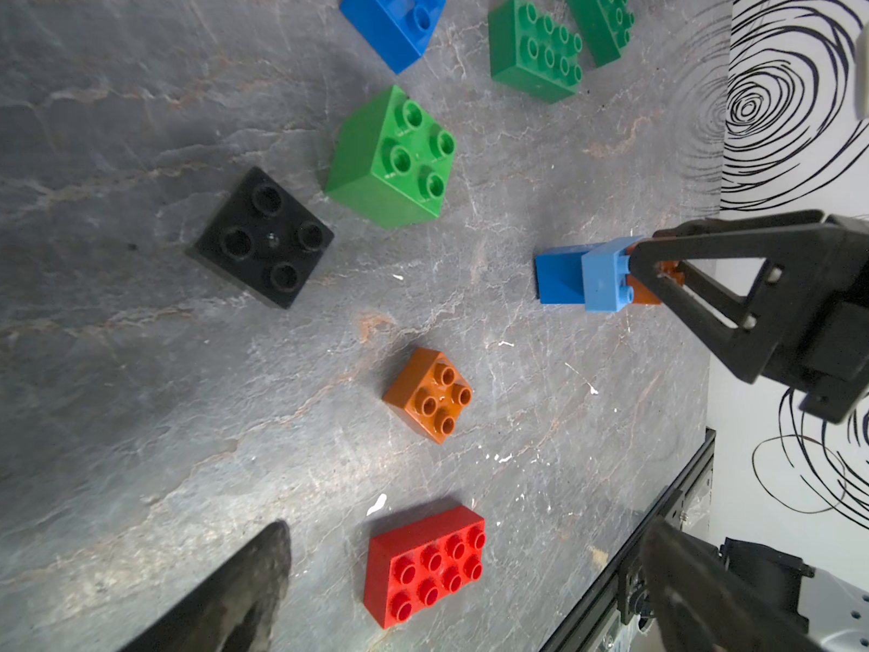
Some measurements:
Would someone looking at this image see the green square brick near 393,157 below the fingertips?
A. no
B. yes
A
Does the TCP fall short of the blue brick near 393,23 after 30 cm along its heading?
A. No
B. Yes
A
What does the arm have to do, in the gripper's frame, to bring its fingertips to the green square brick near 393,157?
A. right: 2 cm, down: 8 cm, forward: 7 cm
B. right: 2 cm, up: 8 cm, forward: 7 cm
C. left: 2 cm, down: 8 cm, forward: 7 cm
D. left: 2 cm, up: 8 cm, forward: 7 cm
D
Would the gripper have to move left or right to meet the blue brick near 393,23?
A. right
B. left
B
